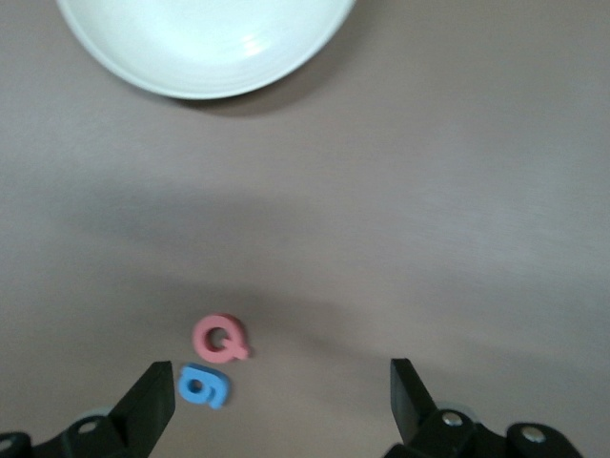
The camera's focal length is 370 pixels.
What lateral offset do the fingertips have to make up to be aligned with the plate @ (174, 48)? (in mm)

Something like 77 millimeters to the left.

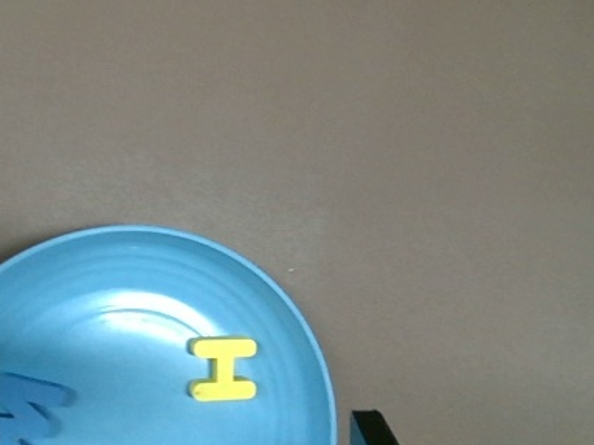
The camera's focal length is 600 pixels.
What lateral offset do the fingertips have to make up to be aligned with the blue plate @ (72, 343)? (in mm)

Something like 54 millimeters to the left.

